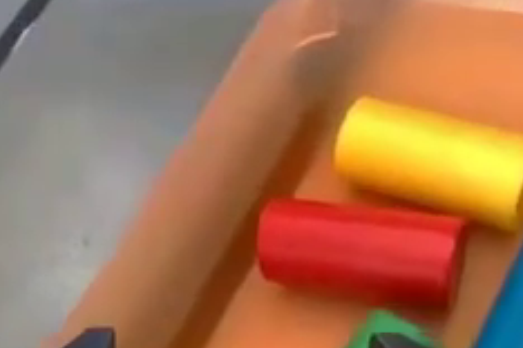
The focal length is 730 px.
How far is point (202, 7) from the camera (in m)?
1.57
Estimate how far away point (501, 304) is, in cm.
20.3
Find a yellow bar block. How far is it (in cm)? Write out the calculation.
Location: (448, 163)
Endpoints: (421, 205), (447, 117)
Size in pixels = √((447 - 421)² + (205 - 117)²) = 92 px
Physical size ≈ 2.9 cm
Distance = focal length · physical size / size in pixels = 730 · 2.9 / 92 = 23.0 cm
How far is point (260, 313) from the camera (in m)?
0.25
